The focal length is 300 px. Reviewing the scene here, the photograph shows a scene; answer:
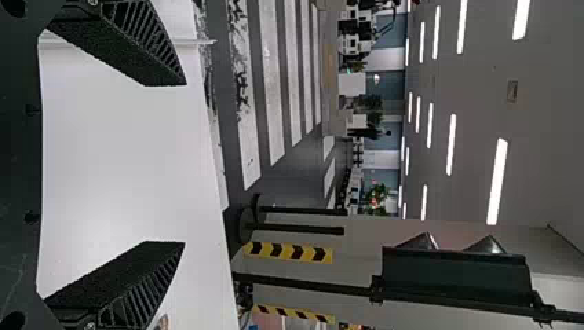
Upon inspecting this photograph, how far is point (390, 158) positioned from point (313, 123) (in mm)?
9569

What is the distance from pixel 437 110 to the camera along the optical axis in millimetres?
7496

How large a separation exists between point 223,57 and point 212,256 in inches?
75.24

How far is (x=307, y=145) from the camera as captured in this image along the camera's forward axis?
523.7 cm

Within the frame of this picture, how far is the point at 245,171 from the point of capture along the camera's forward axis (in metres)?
2.706

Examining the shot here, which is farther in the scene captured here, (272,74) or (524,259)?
(272,74)

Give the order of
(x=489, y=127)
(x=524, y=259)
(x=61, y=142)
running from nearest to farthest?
1. (x=61, y=142)
2. (x=524, y=259)
3. (x=489, y=127)

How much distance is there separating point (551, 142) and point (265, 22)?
298.9 cm

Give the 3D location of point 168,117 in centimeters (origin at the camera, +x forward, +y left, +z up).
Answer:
(53.0, 22.0, 8.2)

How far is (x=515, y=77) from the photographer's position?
11.217 feet

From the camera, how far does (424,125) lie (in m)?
9.105

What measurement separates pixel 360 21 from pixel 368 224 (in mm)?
7776

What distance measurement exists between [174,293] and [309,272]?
221.3 centimetres

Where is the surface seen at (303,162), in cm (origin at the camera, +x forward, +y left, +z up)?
(495.2, -19.0, 1.1)

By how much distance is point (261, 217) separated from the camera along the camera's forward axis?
9.996 ft

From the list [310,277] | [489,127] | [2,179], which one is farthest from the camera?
[489,127]

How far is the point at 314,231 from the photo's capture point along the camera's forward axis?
246.0cm

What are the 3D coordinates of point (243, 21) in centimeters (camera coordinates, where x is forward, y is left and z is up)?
(258.6, 42.7, 124.1)

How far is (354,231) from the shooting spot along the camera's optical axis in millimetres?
2849

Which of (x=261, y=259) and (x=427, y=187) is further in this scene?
(x=427, y=187)

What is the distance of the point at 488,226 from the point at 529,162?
911 mm

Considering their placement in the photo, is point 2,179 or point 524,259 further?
point 524,259

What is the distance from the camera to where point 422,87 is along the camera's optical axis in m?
9.587
